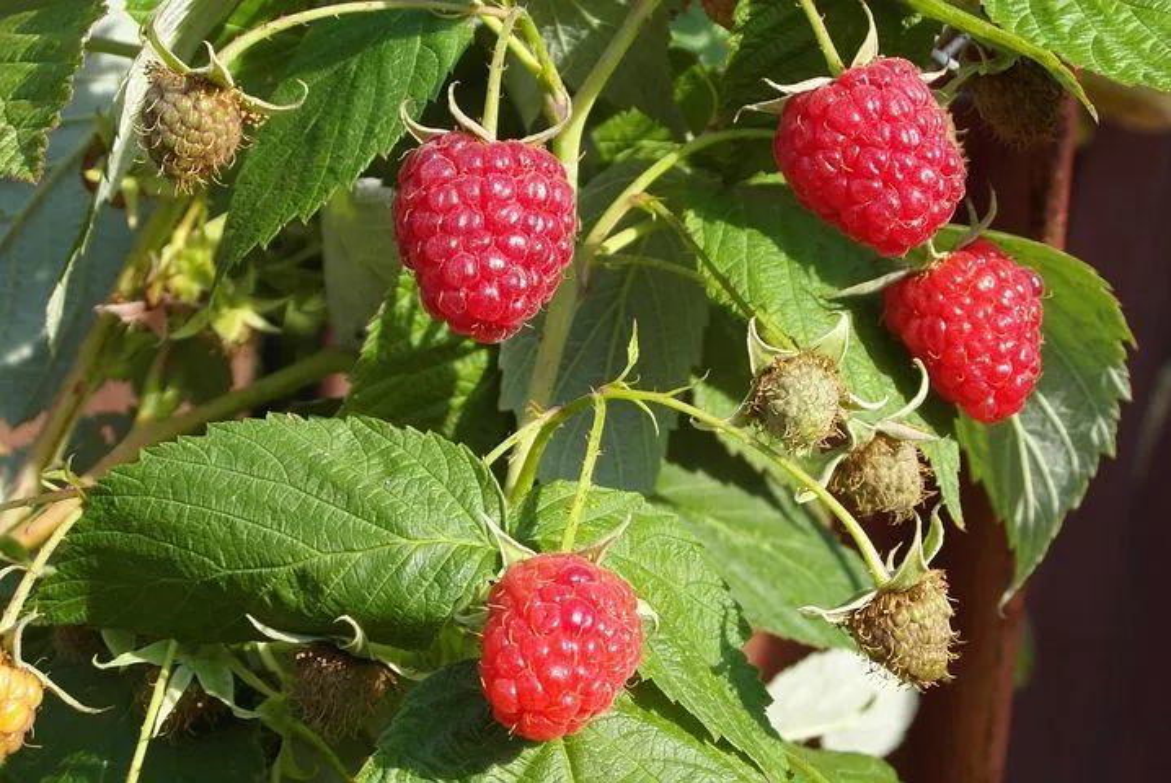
As for the plant stem @ column 775, row 457 and the small branch @ column 229, row 403, the farther away is the small branch.
The raspberry @ column 485, row 230 is at a depth of 27.8 cm.
The range from the camera to the thorny stem @ column 586, row 473 is 27.9 cm.
The distance of the small branch @ column 229, row 403 from pixel column 610, row 354 is about 5.4 cm.
The distance from the camera to the unripe green raspberry @ column 190, row 126 comes out to 28.1 cm.
Between the green leaf @ column 282, row 534 and pixel column 1087, row 356, the lens is nearest to the green leaf @ column 282, row 534.
Pixel column 516, row 382 appears at a camera distance of 32.2 cm.
